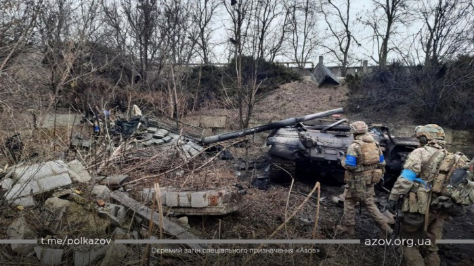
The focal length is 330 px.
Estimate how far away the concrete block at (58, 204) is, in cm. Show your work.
Opposite edges: (44, 203), (69, 203)
Actual span ≈ 29.4 cm
Span in pixels = 69 - 44 = 25 px
Distance = focal length × actual span / span in pixels = 330 × 29.4 / 25 = 388.1 cm
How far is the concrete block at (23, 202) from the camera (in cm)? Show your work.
Opposite edges: (11, 204), (34, 200)
Actual span ≈ 26.5 cm
Span in pixels = √((34 - 11)² + (204 - 200)²) = 23 px
Distance = focal length × actual span / span in pixels = 330 × 26.5 / 23 = 380.2 cm
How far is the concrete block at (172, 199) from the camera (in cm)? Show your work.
Opposite edges: (171, 192), (171, 206)
Actual span ≈ 18.6 cm
Span in pixels = 206 - 192 = 14 px
Distance = focal length × actual span / span in pixels = 330 × 18.6 / 14 = 438.4 cm
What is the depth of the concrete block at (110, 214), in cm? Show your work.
Opposite edges: (97, 212), (126, 212)
Actual span ≈ 33.5 cm
Span in pixels = 126 - 97 = 29 px
Distance = focal length × actual span / span in pixels = 330 × 33.5 / 29 = 381.2 cm
